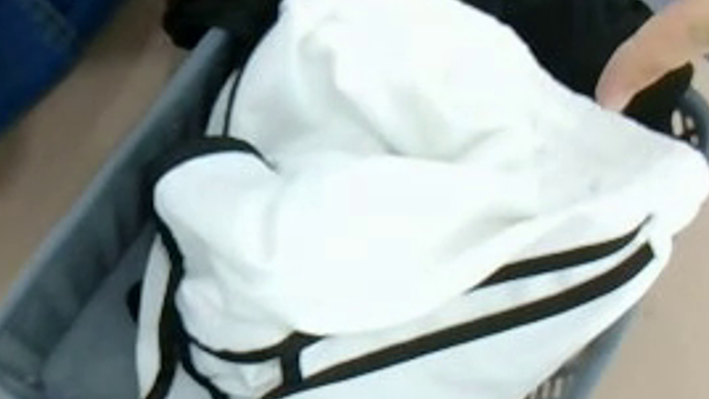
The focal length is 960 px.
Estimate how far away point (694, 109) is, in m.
0.434
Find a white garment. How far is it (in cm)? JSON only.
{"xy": [403, 225], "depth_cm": 37.9}
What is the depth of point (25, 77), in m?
0.483
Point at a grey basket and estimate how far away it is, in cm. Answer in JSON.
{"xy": [75, 384], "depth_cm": 48.3}
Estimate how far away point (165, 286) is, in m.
0.467
